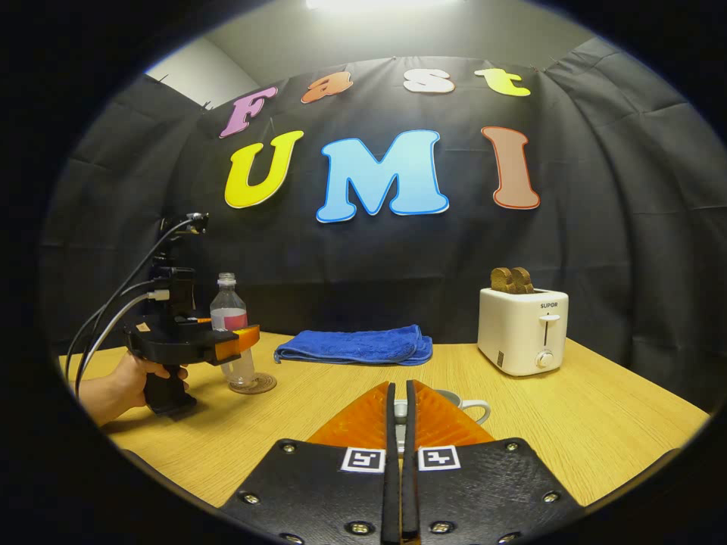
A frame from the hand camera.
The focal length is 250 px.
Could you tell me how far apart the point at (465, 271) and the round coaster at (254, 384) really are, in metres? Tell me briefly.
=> Somewhere around 0.541 metres.
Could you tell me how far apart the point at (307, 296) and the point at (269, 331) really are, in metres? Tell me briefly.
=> Somewhere around 0.205 metres.
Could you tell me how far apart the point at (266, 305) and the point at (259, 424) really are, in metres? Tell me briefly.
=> Somewhere around 0.492 metres.
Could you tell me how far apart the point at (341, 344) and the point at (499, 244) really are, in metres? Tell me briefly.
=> Somewhere around 0.477 metres.
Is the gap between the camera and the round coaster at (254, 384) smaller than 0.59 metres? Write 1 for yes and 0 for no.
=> 1
